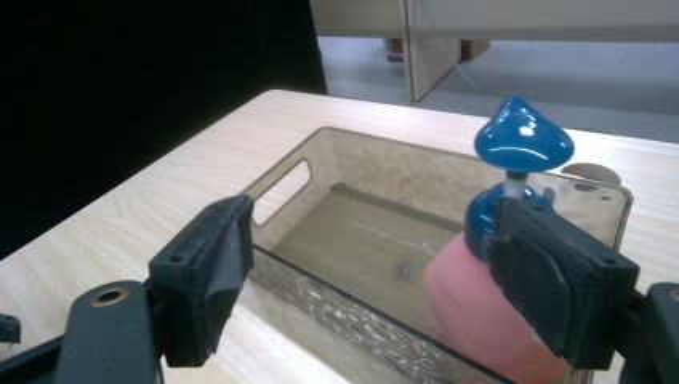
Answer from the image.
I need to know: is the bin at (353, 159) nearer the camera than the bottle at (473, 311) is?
No.
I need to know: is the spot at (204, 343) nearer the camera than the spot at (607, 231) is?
Yes.
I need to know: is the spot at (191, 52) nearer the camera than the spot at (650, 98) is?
Yes.
